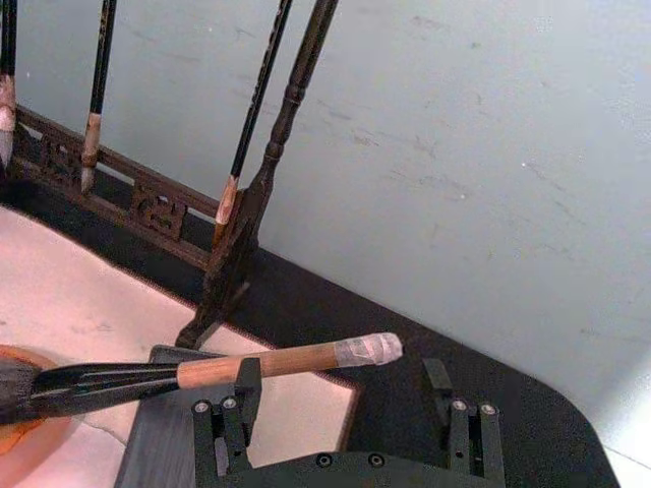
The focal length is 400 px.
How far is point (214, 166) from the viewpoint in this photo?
0.479 m

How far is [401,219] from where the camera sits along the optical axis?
439 mm

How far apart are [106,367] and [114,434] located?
0.057 meters

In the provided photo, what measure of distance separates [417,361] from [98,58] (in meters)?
0.377

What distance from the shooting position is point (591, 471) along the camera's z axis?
1.170 feet

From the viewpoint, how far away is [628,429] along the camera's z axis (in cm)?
45.3

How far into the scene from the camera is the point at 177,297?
355mm

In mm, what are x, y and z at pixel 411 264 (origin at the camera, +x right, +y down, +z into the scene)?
(100, 23, 454)

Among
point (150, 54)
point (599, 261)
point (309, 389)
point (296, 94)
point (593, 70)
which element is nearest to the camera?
point (296, 94)

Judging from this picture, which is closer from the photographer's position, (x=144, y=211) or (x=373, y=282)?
(x=144, y=211)

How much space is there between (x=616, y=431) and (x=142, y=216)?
557 mm

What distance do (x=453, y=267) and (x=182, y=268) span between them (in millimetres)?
285

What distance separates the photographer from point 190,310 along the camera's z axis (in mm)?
347

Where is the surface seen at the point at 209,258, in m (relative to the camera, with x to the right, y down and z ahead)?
(-0.090, 0.011, 0.317)

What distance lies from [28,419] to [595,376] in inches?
20.24

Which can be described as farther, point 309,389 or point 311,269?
point 311,269

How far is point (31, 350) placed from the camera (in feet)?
0.870

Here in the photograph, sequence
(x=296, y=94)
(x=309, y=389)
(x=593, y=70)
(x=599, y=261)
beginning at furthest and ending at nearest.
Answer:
(x=599, y=261), (x=593, y=70), (x=309, y=389), (x=296, y=94)

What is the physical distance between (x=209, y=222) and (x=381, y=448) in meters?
0.326

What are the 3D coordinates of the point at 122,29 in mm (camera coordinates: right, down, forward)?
(-229, -245, 453)

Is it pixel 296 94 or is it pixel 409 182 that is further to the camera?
pixel 409 182

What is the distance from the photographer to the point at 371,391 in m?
0.345

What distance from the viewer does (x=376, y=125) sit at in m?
0.412
